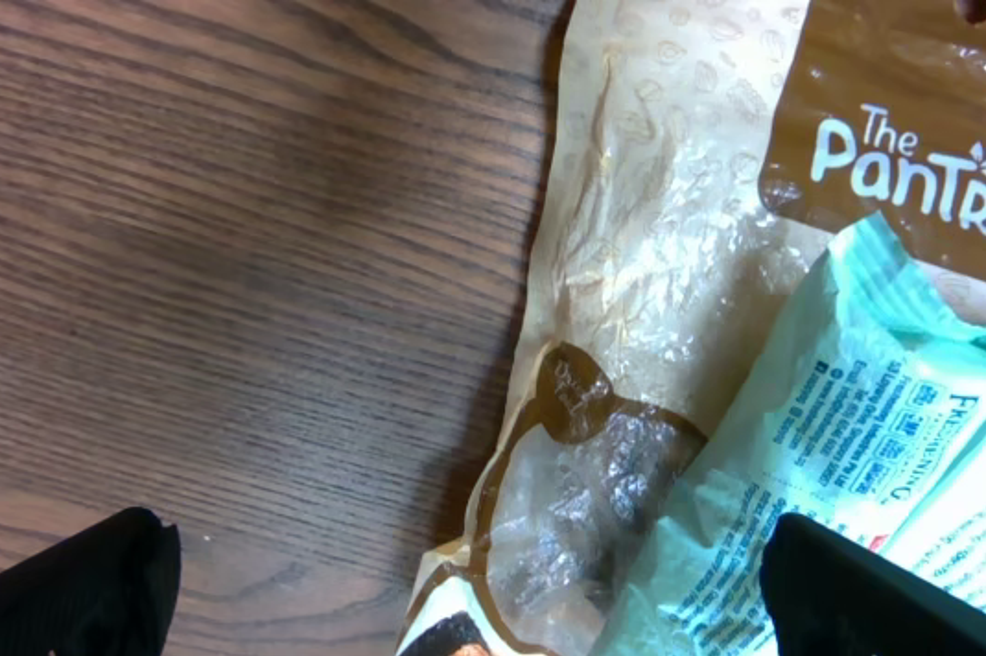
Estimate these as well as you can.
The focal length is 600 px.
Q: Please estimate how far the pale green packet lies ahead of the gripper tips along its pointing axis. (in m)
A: Roughly 0.007 m.
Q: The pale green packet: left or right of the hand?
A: Right.
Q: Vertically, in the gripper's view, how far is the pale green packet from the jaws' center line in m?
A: Up: 0.024 m.
